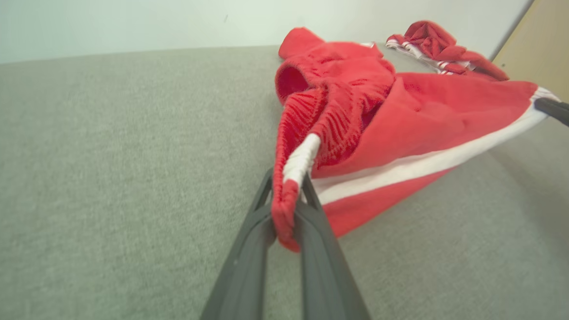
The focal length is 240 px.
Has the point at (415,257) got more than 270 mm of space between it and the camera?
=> No
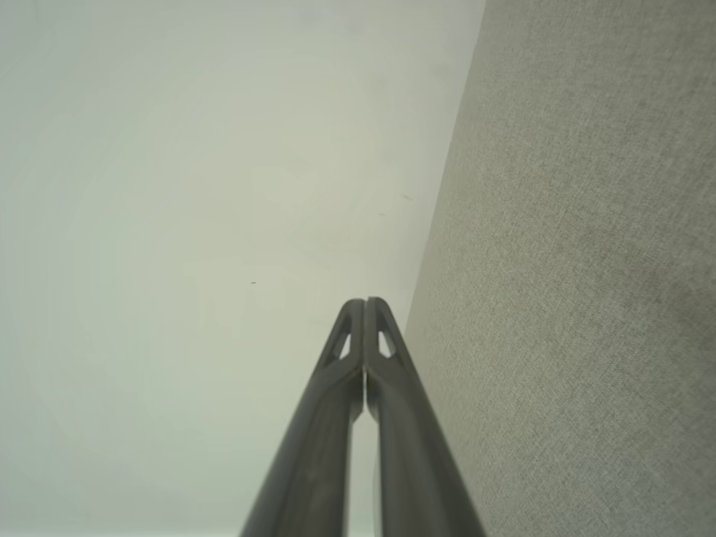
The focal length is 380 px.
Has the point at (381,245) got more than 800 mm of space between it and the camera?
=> No
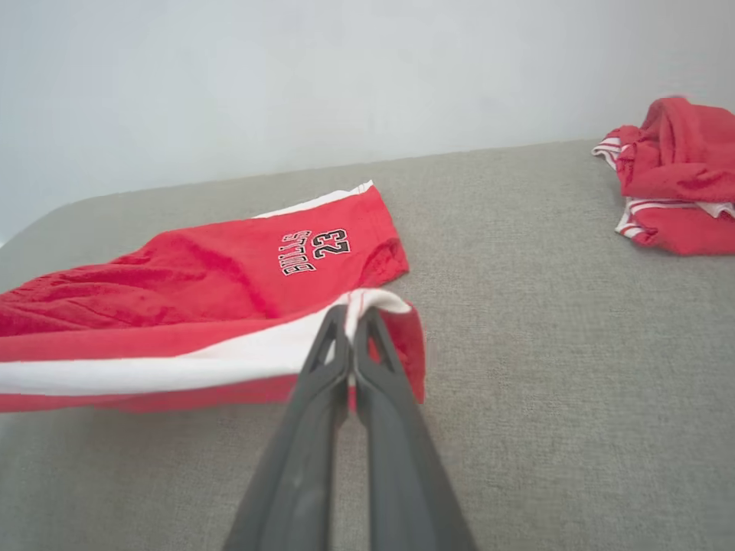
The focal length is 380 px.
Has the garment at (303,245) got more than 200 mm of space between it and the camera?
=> Yes
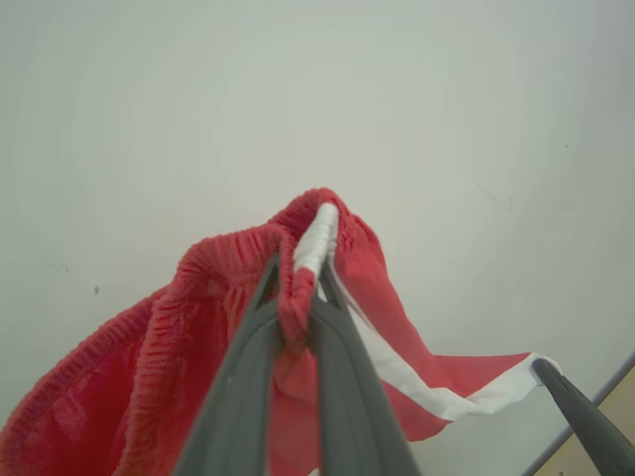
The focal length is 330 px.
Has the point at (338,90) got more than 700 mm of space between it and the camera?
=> No
